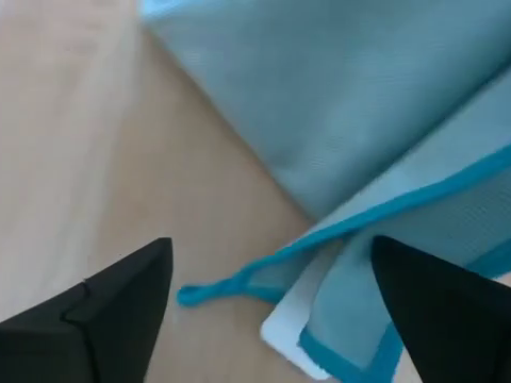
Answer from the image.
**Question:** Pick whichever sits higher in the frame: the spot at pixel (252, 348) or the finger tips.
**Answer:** The finger tips

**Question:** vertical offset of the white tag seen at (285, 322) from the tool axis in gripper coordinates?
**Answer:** Down: 1.8 inches

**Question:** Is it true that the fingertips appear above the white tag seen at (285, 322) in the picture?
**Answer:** Yes

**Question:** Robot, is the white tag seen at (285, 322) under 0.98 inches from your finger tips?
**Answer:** No

